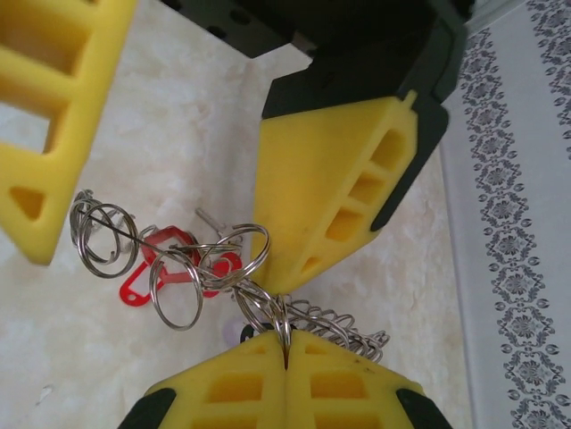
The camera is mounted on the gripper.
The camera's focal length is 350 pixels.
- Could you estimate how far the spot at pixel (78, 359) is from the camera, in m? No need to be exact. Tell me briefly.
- From the lens, the spot at pixel (78, 359) is about 0.23m away.
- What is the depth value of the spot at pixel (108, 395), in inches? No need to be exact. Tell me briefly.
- The range from the camera to the spot at pixel (108, 395) is 9in.
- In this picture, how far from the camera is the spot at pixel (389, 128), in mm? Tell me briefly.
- Relative to the camera, the spot at pixel (389, 128) sits at a depth of 88mm.
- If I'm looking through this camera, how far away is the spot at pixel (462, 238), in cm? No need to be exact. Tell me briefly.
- The estimated depth of the spot at pixel (462, 238) from the camera is 59cm.
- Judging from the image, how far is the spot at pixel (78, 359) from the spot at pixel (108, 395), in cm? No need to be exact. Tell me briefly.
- Straight-line distance, the spot at pixel (78, 359) to the spot at pixel (108, 395): 3cm.
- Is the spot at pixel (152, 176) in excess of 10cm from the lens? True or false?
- true
